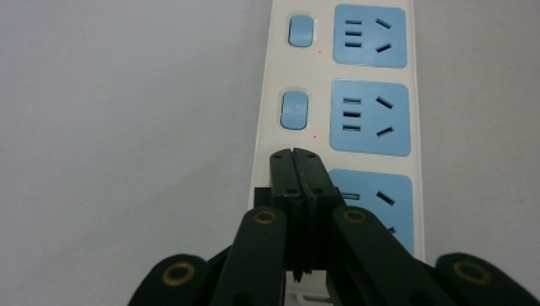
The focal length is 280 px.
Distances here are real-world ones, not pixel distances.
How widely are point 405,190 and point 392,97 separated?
0.042 m

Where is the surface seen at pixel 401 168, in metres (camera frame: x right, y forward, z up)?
(0.055, 0.115, -0.007)

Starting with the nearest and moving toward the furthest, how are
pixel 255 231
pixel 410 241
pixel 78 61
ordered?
pixel 255 231 → pixel 410 241 → pixel 78 61

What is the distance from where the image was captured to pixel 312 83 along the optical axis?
0.416 ft

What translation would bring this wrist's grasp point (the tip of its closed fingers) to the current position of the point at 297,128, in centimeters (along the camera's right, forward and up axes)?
(0.2, 0.8, 1.8)

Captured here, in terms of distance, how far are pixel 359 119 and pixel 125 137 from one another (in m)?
0.124

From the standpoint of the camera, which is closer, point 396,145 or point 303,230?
point 303,230

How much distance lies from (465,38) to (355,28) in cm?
8.4

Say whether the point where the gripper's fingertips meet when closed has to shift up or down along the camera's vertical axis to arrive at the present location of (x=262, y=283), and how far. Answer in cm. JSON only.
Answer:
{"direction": "down", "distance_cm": 1.7}

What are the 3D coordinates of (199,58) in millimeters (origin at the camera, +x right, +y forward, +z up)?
(-43, 166, 57)

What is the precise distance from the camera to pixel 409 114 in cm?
12.2

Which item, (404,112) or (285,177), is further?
(404,112)

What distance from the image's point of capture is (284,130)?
0.398ft

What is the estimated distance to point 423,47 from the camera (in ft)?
0.543

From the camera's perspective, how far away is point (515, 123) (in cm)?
15.2

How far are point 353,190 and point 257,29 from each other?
11.6 centimetres

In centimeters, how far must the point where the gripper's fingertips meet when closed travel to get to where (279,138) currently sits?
1.7

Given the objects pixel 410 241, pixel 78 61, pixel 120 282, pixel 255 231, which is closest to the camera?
pixel 255 231

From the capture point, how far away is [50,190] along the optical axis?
0.476ft

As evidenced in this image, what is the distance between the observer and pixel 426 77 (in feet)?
0.525

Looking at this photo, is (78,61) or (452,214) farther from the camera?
(78,61)

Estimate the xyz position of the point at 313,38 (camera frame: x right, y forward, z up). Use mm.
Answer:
(21, 134, 55)

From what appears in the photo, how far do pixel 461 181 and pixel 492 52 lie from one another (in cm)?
8.4

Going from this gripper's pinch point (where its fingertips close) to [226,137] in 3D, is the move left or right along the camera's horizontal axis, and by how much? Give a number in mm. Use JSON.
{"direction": "left", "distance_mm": 34}

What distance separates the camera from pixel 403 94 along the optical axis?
4.88 inches

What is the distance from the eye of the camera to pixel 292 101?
12.5cm

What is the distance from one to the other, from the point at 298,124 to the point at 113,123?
0.106 m
